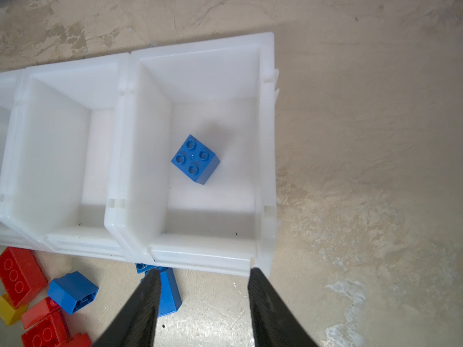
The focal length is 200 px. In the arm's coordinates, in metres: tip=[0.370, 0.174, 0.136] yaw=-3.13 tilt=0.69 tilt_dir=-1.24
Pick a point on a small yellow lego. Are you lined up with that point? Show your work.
Small yellow lego: pixel (10, 313)
Spot straight below the gripper: (225, 250)
Offset right in the image: about -0.277 m
Offset up in the image: about -0.088 m
Image right, in the arm's axes = (cos(yaw), sin(yaw)) = (cos(-3.13), sin(-3.13)) = (-1.000, -0.012)
Image up, in the arm's axes = (-sin(yaw), cos(yaw)) = (0.012, -1.000)
Move = offset right * image right + offset up * image up = -0.277 * (-1.000, -0.012) + (-0.088) * (0.012, -1.000) = (0.276, 0.091) m
Goal = tip + move = (0.370, 0.174) + (0.276, 0.091) = (0.646, 0.265) m
Distance to move = sqrt(0.276^2 + 0.091^2) = 0.291 m
Lined up (within 0.02 m)? 0.291 >= 0.02, so no
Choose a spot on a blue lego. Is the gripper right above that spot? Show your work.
Blue lego: pixel (195, 159)
Spot straight below the gripper: (225, 250)
Offset right in the image: about -0.027 m
Offset up in the image: about 0.076 m
Image right, in the arm's axes = (cos(yaw), sin(yaw)) = (cos(-3.13), sin(-3.13)) = (-1.000, -0.012)
Image up, in the arm's axes = (-sin(yaw), cos(yaw)) = (0.012, -1.000)
Move = offset right * image right + offset up * image up = -0.027 * (-1.000, -0.012) + 0.076 * (0.012, -1.000) = (0.028, -0.076) m
Goal = tip + move = (0.370, 0.174) + (0.028, -0.076) = (0.398, 0.098) m
Distance to move = sqrt(0.028^2 + (-0.076)^2) = 0.081 m
Lined up (within 0.02 m)? 0.081 >= 0.02, so no
